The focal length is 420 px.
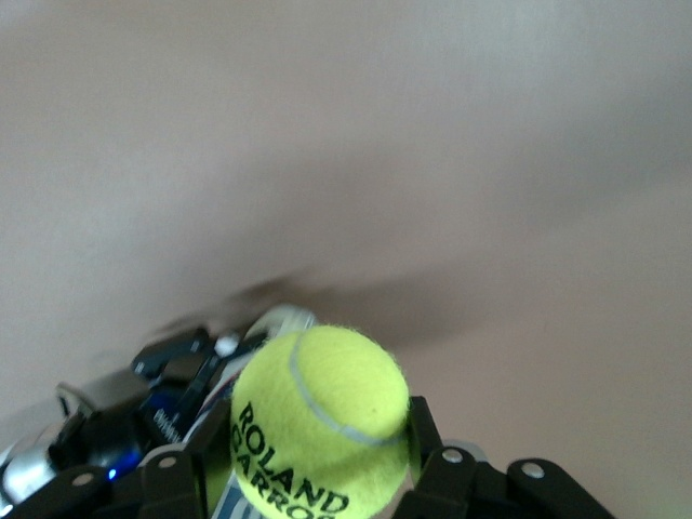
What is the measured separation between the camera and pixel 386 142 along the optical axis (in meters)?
0.35

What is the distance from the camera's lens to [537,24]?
31.2 cm

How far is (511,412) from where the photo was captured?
0.43 meters

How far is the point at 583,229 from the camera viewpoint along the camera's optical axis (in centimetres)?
36.2

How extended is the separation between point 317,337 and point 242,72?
27.8 centimetres

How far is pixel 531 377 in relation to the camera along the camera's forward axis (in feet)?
1.37

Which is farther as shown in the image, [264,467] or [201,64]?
[201,64]

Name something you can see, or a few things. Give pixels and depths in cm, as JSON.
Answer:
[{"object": "ball", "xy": [322, 423], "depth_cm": 12.5}]

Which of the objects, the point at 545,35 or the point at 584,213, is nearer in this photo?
the point at 545,35

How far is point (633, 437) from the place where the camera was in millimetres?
432

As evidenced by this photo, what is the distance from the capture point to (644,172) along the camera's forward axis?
342 millimetres

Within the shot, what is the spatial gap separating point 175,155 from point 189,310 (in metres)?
0.15

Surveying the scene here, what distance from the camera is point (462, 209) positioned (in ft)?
1.20

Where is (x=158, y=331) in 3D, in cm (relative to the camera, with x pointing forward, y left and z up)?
(43.2, 19.7, -7.3)

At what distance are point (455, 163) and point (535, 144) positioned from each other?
0.216 ft

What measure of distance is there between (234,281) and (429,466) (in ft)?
1.07

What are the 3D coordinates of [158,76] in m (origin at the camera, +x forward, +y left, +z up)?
(0.347, 0.159, 0.155)

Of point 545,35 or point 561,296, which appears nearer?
point 545,35
